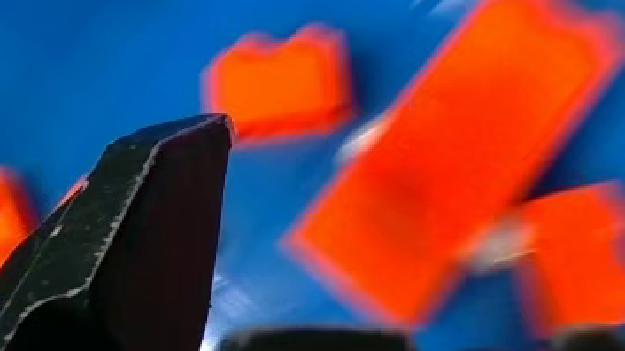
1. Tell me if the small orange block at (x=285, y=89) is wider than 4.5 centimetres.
nope
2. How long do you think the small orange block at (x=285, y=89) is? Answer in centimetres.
about 3.3 centimetres
